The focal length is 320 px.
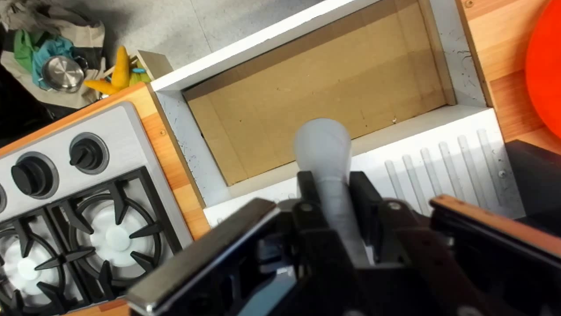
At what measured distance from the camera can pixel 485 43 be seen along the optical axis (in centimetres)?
30.1

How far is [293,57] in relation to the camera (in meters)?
0.420

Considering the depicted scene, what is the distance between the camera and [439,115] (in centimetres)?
37.8

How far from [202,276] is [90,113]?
36.7 centimetres

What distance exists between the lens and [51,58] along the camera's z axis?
2.833 ft

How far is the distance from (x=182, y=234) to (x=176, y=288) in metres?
0.324

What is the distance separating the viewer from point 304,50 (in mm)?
415

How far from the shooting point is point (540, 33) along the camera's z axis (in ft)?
0.917

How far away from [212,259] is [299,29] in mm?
322

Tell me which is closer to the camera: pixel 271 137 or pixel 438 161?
pixel 438 161

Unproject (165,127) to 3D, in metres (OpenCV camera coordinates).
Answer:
(-0.134, -0.036, 0.375)

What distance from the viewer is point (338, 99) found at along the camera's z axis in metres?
0.429

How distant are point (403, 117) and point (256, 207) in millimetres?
358

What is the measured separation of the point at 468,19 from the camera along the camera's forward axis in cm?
29.9

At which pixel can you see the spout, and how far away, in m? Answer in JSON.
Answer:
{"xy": [322, 144], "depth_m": 0.177}

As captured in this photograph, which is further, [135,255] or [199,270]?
[135,255]

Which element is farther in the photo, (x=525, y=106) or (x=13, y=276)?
(x=13, y=276)

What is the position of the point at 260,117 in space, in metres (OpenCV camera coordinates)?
(-0.028, -0.055, 0.446)
